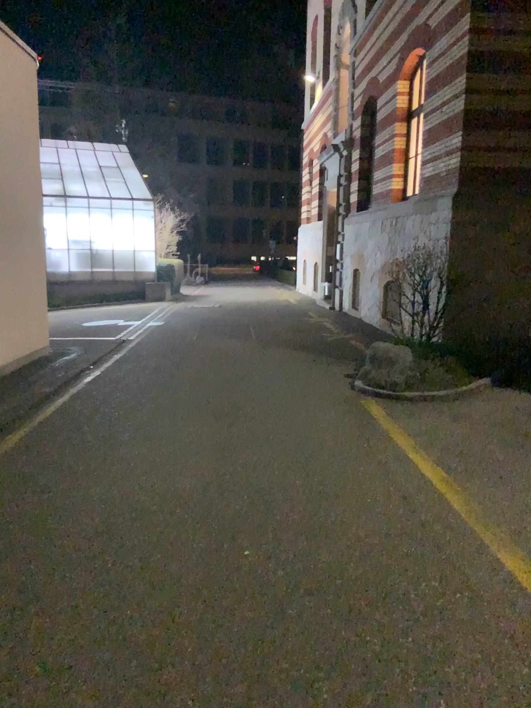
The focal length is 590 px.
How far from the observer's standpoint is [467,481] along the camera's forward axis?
12.7 ft

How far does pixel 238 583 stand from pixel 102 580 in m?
0.64

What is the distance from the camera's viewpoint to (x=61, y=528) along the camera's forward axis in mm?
3309

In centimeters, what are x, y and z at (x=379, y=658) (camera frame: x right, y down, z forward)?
(43, 117, 221)

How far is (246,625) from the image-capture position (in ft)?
7.93

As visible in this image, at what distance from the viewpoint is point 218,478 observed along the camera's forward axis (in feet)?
13.1

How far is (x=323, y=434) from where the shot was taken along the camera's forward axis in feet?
16.0

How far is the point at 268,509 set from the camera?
351 cm

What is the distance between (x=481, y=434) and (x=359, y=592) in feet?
8.32

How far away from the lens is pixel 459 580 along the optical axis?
2.71 metres

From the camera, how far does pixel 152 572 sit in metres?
2.83

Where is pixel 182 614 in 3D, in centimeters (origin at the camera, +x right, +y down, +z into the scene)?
(-35, 114, 249)

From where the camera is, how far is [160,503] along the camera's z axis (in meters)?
3.60

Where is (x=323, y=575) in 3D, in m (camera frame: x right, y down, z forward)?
(0.28, 1.08, 2.78)

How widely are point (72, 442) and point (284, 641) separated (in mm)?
2936

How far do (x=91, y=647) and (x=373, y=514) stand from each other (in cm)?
173

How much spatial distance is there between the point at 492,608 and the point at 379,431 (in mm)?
2443
